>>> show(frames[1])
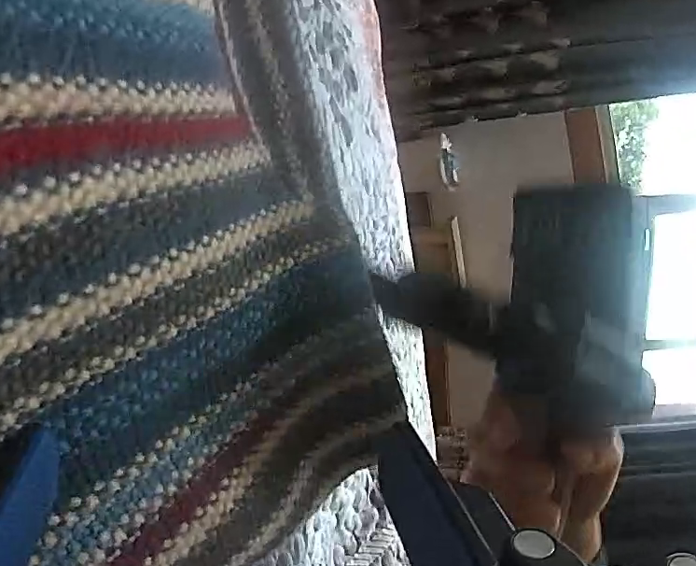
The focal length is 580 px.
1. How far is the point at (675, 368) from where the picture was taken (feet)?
The camera is 7.1 ft from the point at (675, 368).
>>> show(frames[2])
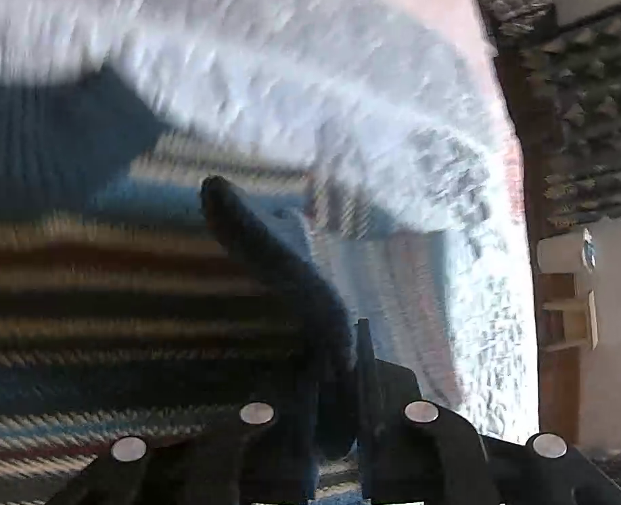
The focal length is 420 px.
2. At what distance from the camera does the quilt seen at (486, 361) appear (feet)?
Its depth is about 1.4 ft.
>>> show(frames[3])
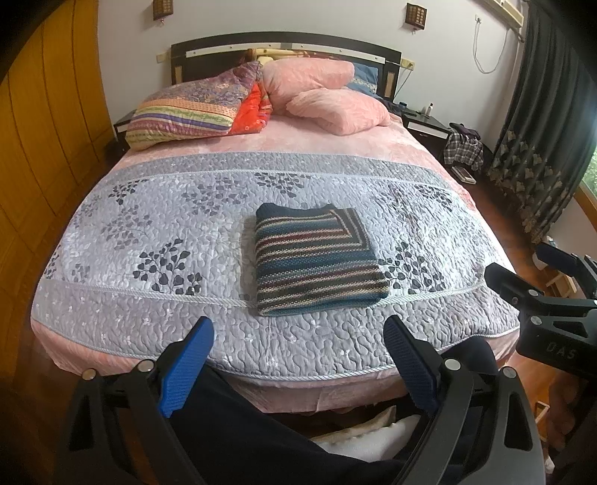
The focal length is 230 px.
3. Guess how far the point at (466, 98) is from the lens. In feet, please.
It's 4.5 ft away.
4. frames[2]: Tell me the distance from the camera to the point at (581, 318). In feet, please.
Somewhere near 5.6 ft.
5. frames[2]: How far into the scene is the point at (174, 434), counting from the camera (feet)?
Roughly 0.6 ft from the viewpoint.
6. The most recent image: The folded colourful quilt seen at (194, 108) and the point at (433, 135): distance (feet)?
approx 6.0 ft
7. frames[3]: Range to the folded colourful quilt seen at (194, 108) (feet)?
I'd estimate 1.6 ft.
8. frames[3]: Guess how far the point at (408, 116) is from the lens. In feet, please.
Roughly 4.6 ft.
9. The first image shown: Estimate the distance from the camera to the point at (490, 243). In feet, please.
Roughly 7.2 ft from the viewpoint.
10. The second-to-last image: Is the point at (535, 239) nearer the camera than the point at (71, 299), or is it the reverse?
Going with the point at (71, 299).
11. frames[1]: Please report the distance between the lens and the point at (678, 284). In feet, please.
I'd estimate 6.8 ft.
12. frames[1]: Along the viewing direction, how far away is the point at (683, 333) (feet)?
6.9 ft.
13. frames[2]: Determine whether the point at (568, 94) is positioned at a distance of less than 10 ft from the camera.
Yes
